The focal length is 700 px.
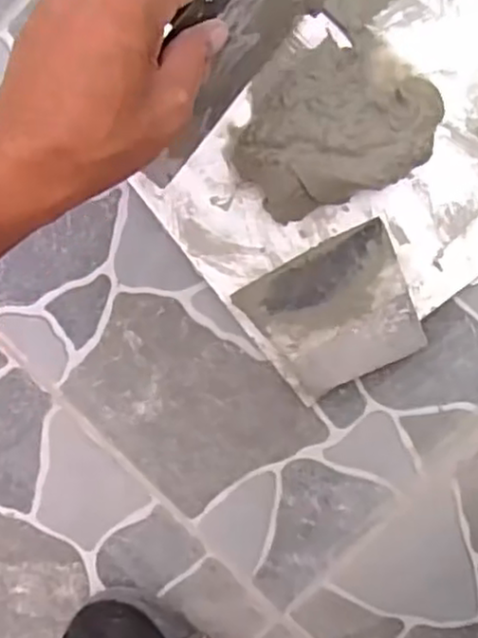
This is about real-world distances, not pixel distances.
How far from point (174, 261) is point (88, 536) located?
19.6cm

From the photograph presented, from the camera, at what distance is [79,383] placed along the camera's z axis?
0.464 metres

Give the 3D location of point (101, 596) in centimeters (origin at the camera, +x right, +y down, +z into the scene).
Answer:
(-9.2, 18.7, 48.0)

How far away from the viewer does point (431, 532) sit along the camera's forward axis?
461 millimetres

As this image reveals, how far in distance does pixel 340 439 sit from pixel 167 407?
11.5cm

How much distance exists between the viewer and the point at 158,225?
43.8 centimetres

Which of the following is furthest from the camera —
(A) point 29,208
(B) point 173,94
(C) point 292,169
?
(C) point 292,169

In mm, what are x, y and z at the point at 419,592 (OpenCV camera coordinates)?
(119, 180, 467)

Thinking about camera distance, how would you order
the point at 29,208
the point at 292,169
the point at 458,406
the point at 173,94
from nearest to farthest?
the point at 29,208, the point at 173,94, the point at 292,169, the point at 458,406

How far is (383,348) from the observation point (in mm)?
420

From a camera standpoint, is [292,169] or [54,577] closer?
[292,169]

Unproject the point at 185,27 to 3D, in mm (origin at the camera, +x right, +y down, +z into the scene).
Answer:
(-25, -137, 323)

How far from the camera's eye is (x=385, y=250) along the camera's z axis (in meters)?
0.412

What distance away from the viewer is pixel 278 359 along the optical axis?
44.1 cm

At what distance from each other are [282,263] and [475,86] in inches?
6.12

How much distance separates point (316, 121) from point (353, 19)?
6.7 centimetres

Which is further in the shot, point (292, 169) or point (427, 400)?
point (427, 400)

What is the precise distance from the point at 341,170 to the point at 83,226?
0.551 feet

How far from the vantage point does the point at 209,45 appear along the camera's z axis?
325 millimetres

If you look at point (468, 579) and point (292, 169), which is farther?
point (468, 579)

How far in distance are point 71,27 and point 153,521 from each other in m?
0.322

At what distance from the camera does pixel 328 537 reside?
18.38 inches

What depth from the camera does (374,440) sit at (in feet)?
1.491
